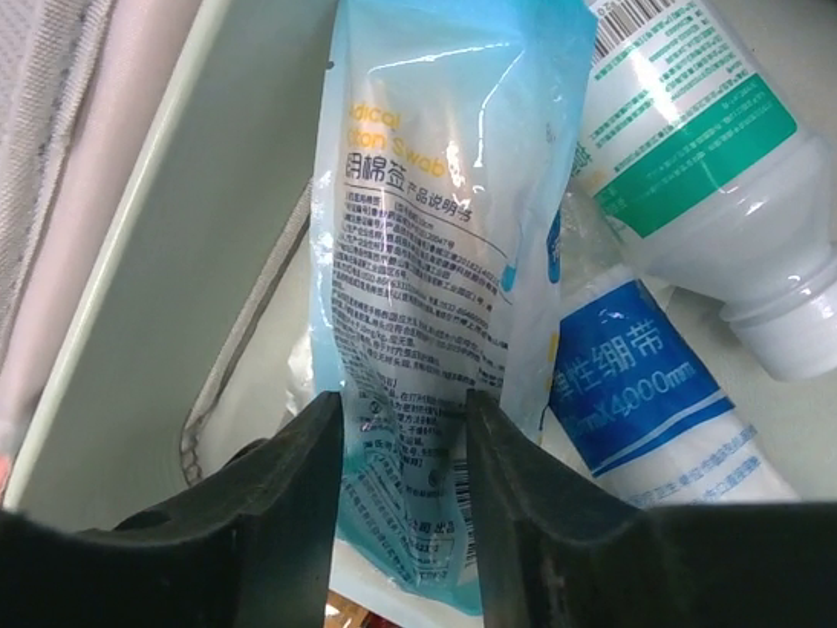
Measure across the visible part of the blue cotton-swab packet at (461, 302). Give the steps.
Real size ≈ 5.3 cm
Endpoints: (310, 285), (562, 314)
Size in pixels = √((562 − 310)² + (314 − 285)²) = 254 px
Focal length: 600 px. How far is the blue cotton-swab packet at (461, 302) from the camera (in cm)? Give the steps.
Depth = focal length × real size ÷ size in pixels = 600 × 5.3 ÷ 254 = 12.5 cm
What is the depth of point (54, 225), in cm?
12.8
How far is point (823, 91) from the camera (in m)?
0.15
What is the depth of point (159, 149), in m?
0.12
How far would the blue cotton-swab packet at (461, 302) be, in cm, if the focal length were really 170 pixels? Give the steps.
Depth = focal length × real size ÷ size in pixels = 170 × 5.3 ÷ 254 = 3.5 cm
